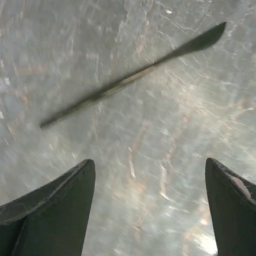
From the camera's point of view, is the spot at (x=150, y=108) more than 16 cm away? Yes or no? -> yes
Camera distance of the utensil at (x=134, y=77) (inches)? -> Close to 10.0 in.
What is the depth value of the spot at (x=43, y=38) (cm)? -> Close to 23.8 cm.
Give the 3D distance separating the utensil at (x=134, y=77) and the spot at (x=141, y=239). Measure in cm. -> Roughly 17.7 cm.
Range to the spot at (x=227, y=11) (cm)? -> The camera is 25.7 cm from the spot at (x=227, y=11).
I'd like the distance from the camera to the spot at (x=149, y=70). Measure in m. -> Roughly 0.256 m from the viewpoint.
